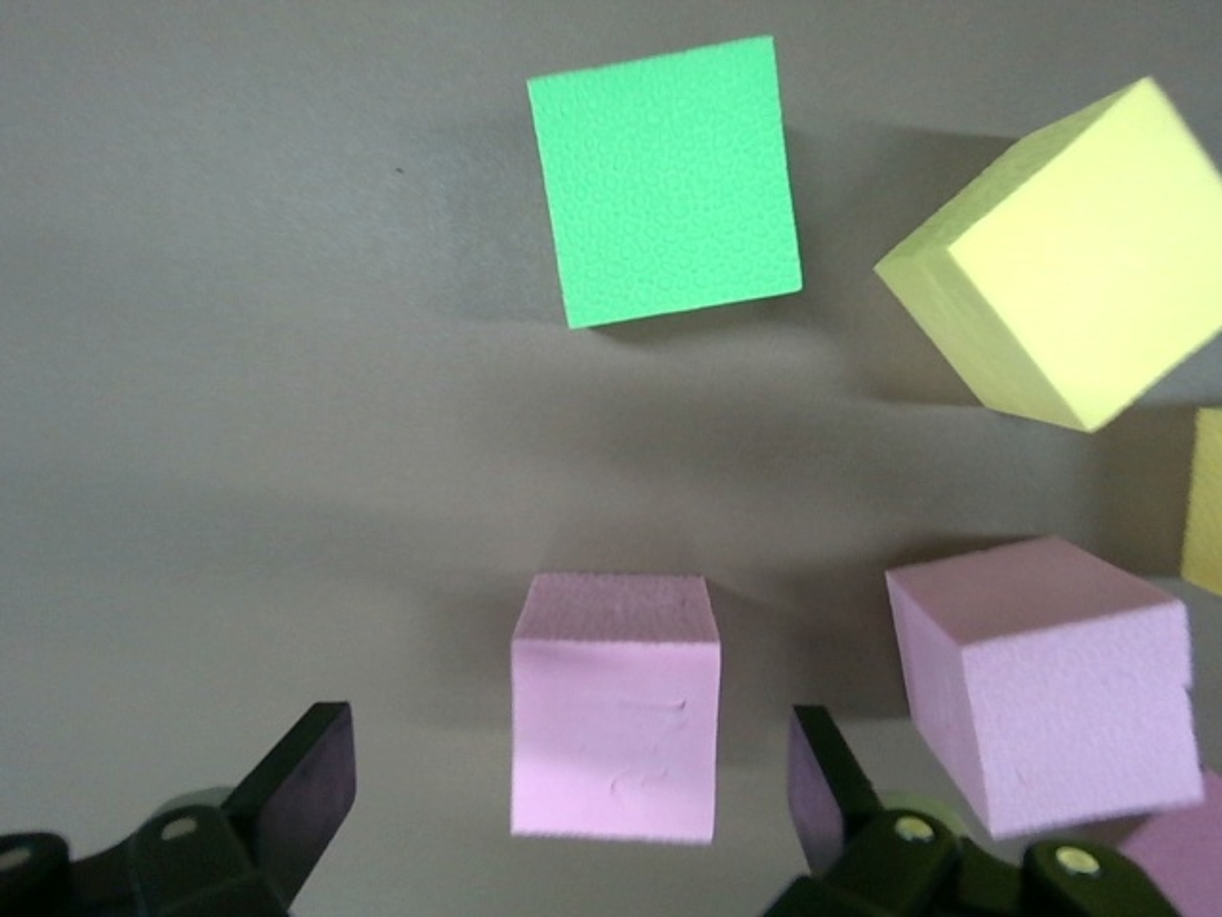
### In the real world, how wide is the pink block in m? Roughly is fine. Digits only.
0.06

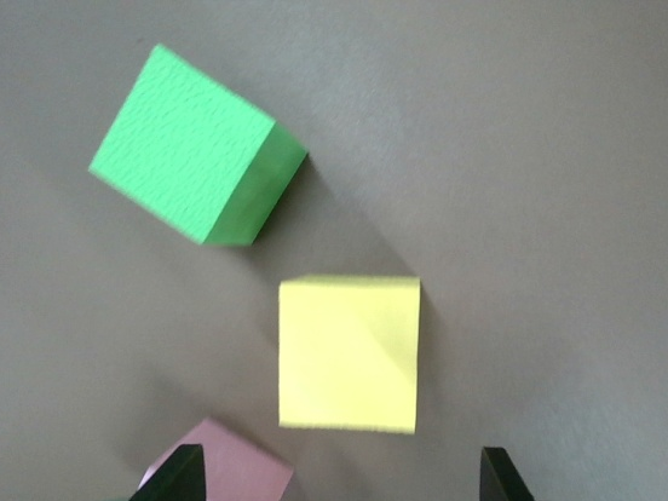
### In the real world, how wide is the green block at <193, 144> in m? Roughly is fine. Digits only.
0.08

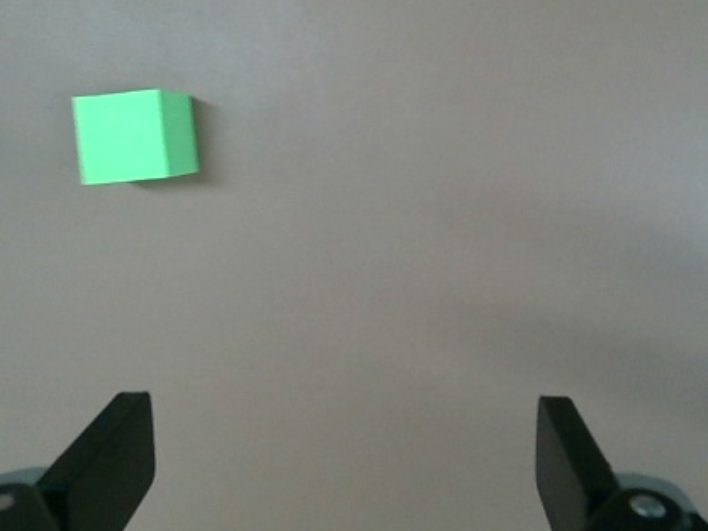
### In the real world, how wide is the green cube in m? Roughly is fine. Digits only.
0.08

